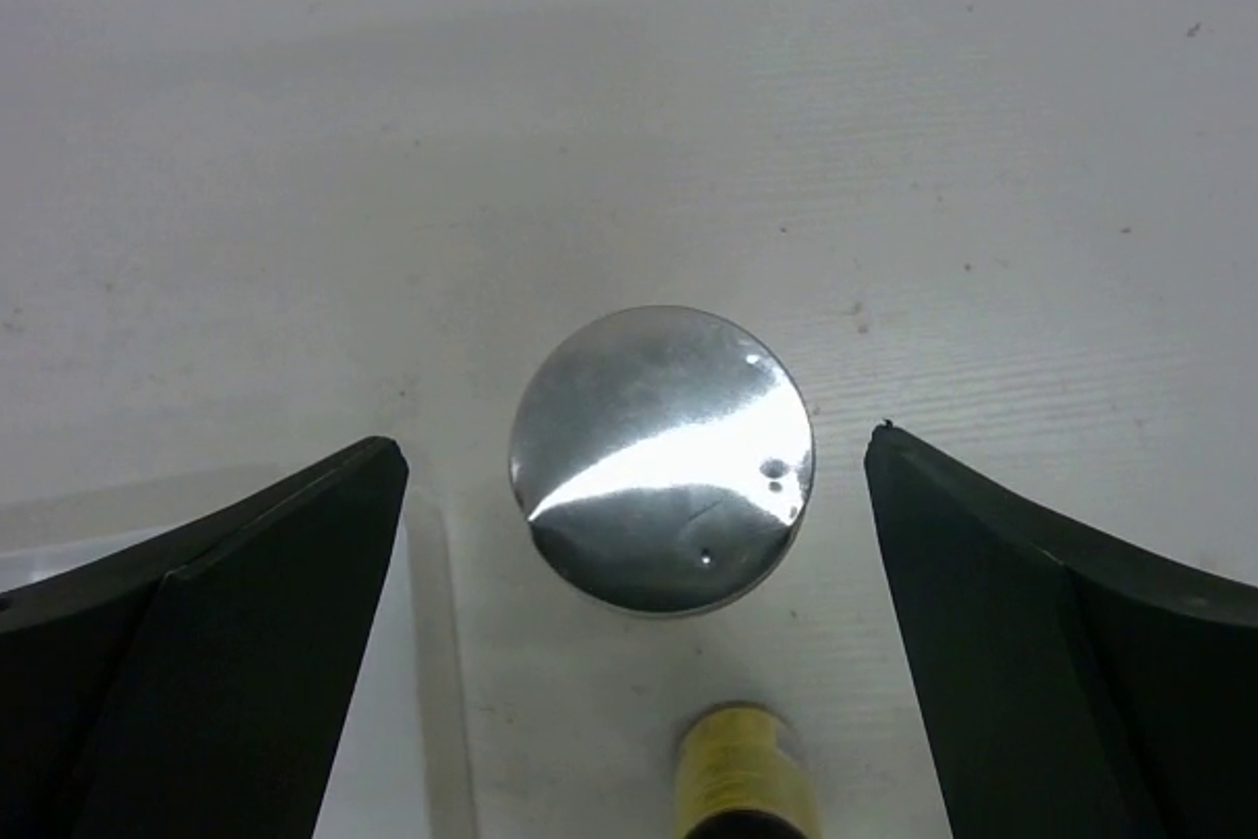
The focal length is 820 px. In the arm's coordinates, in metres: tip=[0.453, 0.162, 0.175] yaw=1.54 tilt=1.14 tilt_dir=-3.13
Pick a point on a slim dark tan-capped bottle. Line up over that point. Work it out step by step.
Slim dark tan-capped bottle: at (742, 781)
Where the gripper would land: (632, 454)
Gap right in the image ≈ 0.018 m
Gap up in the image ≈ -0.071 m
Image right, in the arm's axes = (cos(yaw), sin(yaw)) = (cos(1.54), sin(1.54)) = (0.031, 1.000)
Image up, in the arm's axes = (-sin(yaw), cos(yaw)) = (-1.000, 0.031)
Move = gap right × image right + gap up × image up = 0.018 × (0.031, 1.000) + (-0.071) × (-1.000, 0.031) = (0.072, 0.016) m
New position = tip + move = (0.453, 0.162) + (0.072, 0.016) = (0.525, 0.178) m
Distance to move = √(0.072² + 0.016²) = 0.074 m
Lined up before moving (within 0.02 m)? 0.074 ≥ 0.02, so no
